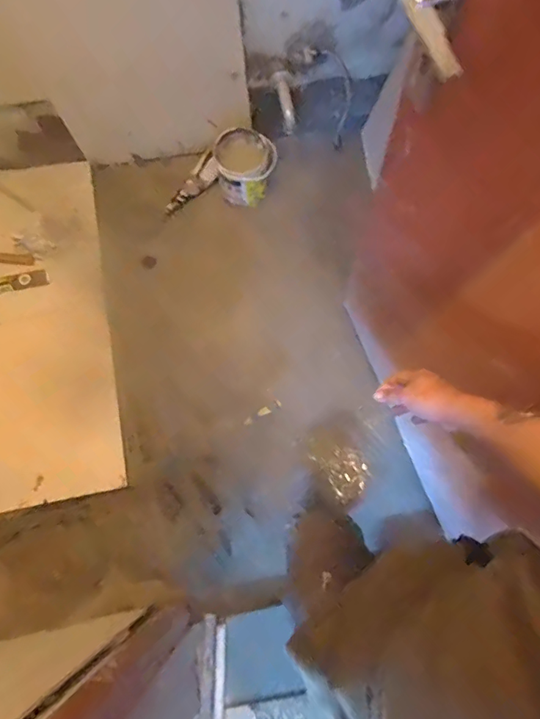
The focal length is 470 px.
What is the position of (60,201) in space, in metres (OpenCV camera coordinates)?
(-0.708, -0.535, 1.589)

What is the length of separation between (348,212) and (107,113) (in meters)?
0.83

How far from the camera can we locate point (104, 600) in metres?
1.28

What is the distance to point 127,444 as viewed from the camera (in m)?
1.43

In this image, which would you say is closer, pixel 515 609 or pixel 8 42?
pixel 515 609

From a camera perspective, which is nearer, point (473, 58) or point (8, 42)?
point (473, 58)

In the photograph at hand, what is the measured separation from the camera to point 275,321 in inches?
60.93

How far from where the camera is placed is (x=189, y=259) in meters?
1.59

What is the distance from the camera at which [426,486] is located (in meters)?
1.30

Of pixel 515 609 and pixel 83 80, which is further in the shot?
pixel 83 80

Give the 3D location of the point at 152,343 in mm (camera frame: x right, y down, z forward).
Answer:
(-388, -51, 1550)

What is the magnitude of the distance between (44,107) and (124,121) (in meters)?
0.24

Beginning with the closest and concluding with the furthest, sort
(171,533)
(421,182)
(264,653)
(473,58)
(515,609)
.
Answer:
(515,609), (473,58), (421,182), (264,653), (171,533)

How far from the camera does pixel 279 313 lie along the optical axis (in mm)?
1547

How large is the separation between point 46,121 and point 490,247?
144.3 cm

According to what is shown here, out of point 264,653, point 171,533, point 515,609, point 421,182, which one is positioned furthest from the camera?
point 171,533

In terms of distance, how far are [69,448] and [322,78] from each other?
133.1 cm

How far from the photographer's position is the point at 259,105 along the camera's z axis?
1.45 metres

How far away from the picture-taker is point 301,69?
1363 millimetres

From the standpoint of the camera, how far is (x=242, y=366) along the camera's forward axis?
1.55m

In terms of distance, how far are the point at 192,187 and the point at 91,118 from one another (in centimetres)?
37.3

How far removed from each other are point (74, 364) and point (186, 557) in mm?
693

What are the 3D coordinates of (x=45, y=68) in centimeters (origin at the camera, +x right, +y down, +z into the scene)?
(-67.2, -87.3, 140.6)
